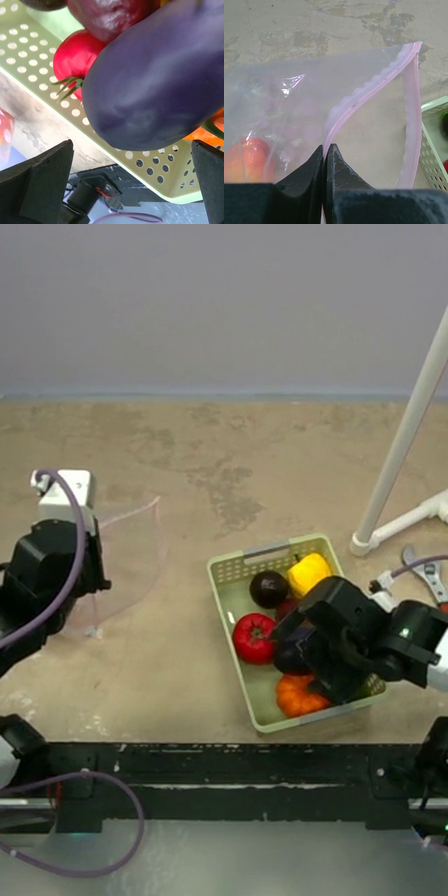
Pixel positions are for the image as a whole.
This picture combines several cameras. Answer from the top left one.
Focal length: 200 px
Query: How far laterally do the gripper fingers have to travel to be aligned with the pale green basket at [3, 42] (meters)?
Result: 0.145 meters to the left.
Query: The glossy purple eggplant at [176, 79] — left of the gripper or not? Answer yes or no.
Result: No.
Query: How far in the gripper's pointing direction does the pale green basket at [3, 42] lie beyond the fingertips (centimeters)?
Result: 13.2 centimeters.
